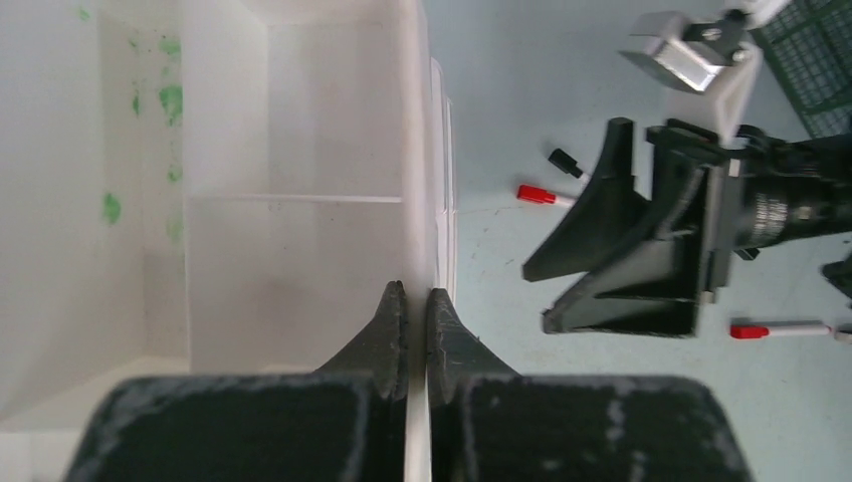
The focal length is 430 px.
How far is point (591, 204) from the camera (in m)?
0.28
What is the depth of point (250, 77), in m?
0.22
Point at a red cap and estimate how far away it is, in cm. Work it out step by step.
Position in the image: (534, 195)
Endpoints: (519, 191), (555, 200)
Size in the image = √((555 - 519)² + (200 - 191)²) = 37 px
True size ≈ 3.5 cm
Distance from the camera = focal length × true size / size in the image = 430 × 3.5 / 37 = 40.7 cm
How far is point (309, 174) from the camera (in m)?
0.22
